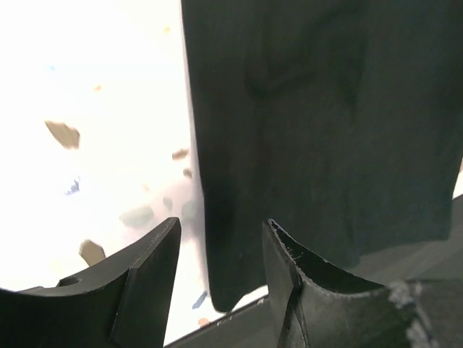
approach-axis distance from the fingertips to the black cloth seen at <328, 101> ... 0.08 m
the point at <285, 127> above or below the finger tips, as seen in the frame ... above
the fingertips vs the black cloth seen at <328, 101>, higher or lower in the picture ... lower
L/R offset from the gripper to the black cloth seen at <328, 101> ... right by 0.07 m
